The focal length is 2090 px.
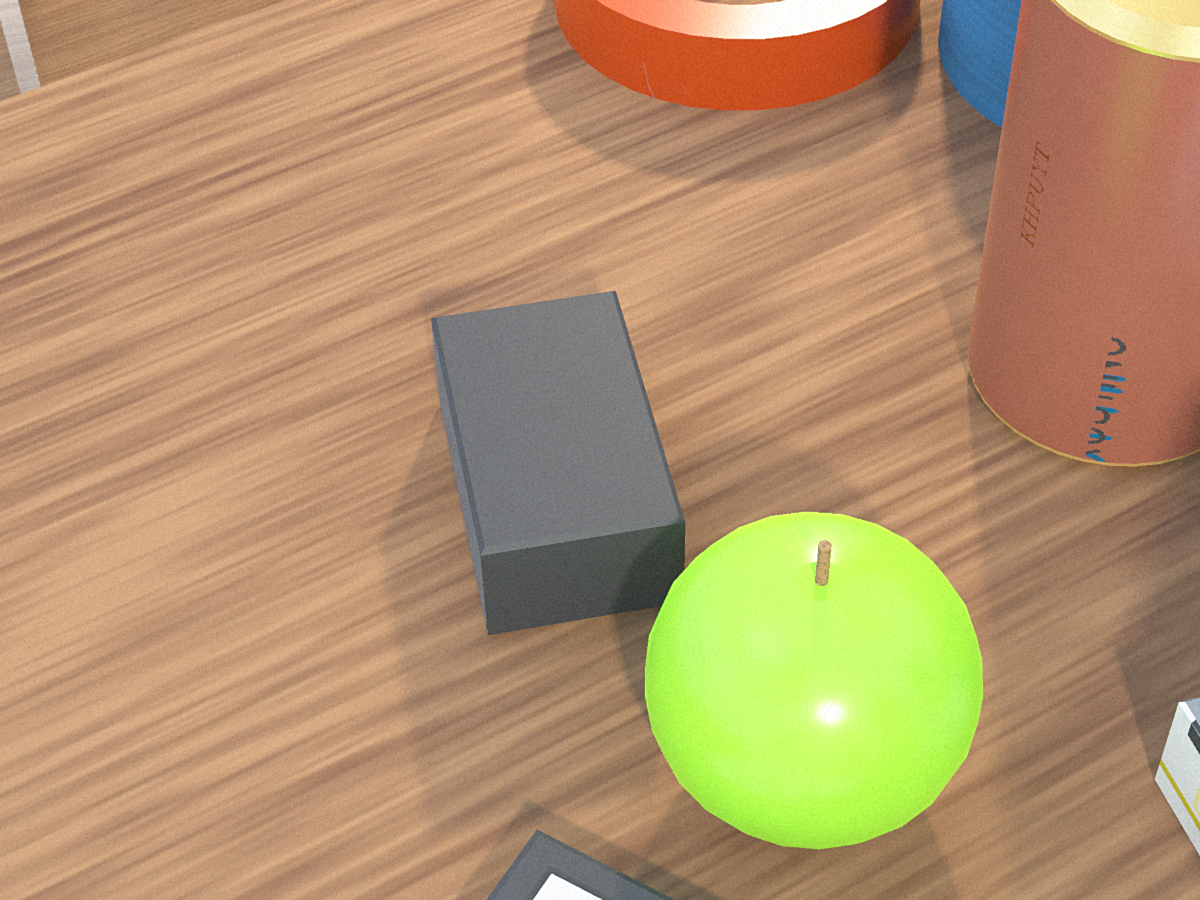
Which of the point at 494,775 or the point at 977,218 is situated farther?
the point at 977,218

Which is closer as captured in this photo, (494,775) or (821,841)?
(821,841)

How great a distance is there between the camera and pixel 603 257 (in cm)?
53.6

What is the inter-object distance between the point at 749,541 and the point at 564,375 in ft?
0.278

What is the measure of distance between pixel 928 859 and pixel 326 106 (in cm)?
28.1

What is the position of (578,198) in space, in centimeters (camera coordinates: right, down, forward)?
(-0.6, -6.6, 55.2)

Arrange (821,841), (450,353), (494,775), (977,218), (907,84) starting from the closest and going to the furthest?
(821,841) < (494,775) < (450,353) < (977,218) < (907,84)

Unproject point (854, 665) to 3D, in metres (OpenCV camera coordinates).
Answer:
(0.046, 0.039, 0.377)

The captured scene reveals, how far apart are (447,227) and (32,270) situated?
0.107m

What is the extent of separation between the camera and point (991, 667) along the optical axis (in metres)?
0.446

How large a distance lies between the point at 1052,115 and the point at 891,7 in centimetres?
15.9

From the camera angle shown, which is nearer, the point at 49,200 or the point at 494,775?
the point at 494,775

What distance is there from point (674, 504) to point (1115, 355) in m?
0.102

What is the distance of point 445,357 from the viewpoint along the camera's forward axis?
471 millimetres

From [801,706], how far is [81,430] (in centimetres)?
20.7

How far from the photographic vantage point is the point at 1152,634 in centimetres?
45.1

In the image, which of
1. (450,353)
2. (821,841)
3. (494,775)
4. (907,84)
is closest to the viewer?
(821,841)

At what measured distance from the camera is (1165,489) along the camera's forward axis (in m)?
0.479

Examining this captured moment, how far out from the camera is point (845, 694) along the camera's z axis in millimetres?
375

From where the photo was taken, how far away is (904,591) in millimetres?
387

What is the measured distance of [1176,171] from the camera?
0.415 metres

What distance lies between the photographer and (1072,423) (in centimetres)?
47.3

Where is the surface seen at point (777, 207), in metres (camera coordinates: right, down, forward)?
(0.047, -0.064, 0.548)
